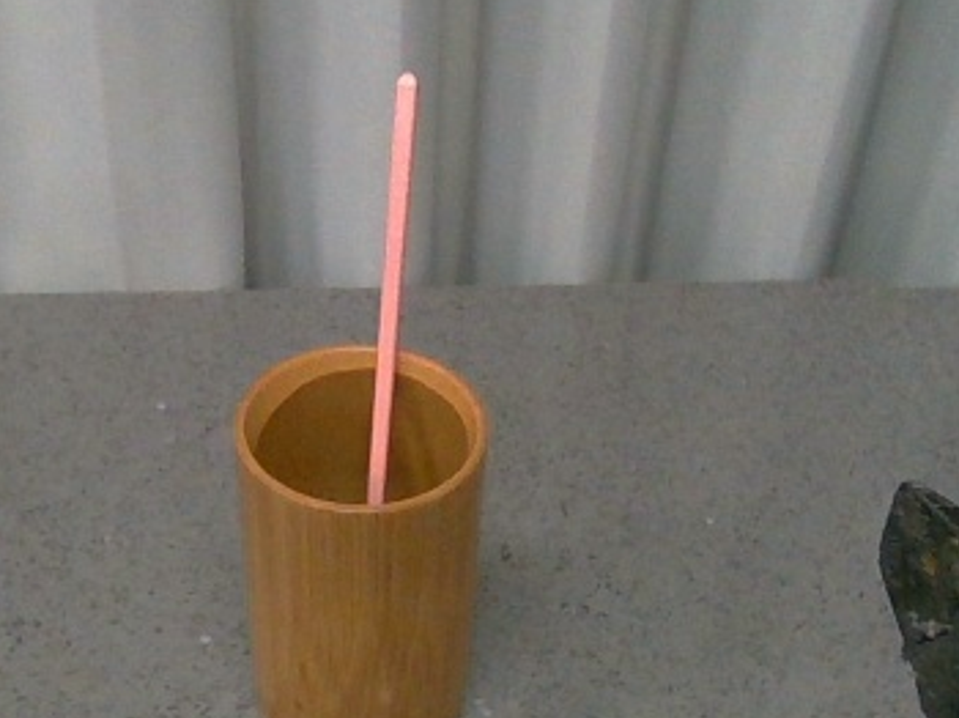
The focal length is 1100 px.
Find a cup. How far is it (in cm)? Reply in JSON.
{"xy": [363, 593], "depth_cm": 32.8}
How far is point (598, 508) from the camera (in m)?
0.492
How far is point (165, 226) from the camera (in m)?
0.628
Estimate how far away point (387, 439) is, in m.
0.370
